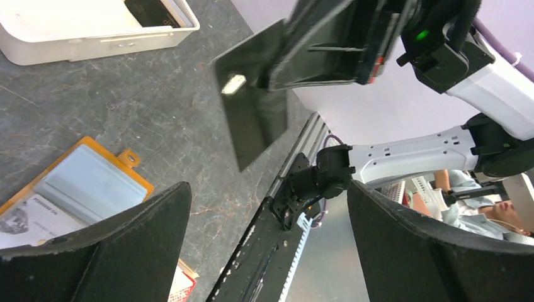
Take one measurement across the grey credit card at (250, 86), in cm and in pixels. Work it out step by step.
Real span ≈ 7.8 cm
Endpoints: (248, 38), (253, 160)
Span in pixels = sqrt((253 - 248)^2 + (160 - 38)^2) = 122 px
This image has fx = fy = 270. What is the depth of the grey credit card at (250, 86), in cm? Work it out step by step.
Distance from the camera = focal length * real span / span in pixels = 270 * 7.8 / 122 = 17.3 cm
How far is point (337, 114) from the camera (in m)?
0.807
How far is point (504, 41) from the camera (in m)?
0.549
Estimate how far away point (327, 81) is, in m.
0.191
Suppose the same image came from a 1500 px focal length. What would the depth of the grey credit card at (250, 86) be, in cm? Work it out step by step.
Distance from the camera = focal length * real span / span in pixels = 1500 * 7.8 / 122 = 95.9 cm
